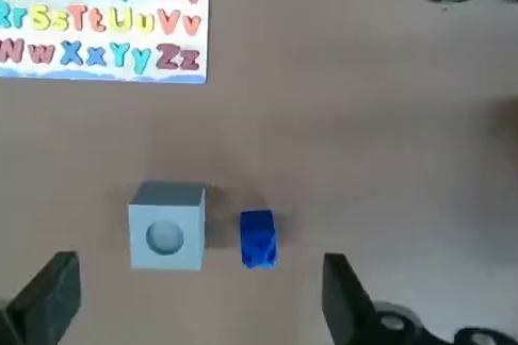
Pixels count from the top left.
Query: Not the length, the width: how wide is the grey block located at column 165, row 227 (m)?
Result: 0.095 meters.
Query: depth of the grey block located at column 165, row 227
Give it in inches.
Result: 21.0 inches.
